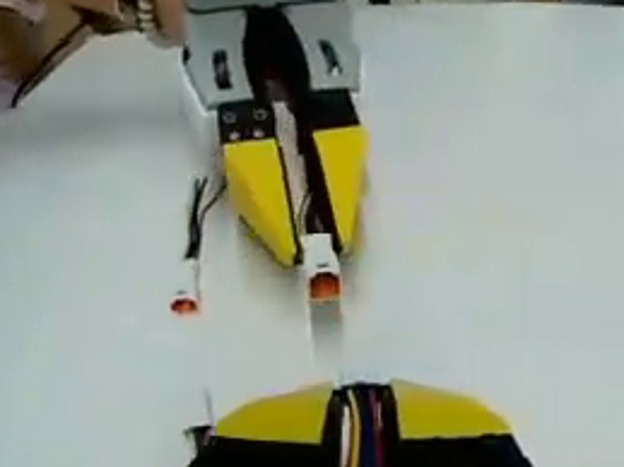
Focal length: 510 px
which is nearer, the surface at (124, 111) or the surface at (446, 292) The surface at (446, 292).
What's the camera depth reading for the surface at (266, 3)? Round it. 9 in.
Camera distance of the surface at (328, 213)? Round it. 7 in.
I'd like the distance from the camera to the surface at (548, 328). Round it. 7 in.
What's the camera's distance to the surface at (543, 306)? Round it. 7 in.
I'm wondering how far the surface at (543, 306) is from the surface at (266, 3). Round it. 7 in.
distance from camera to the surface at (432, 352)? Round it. 6 in.
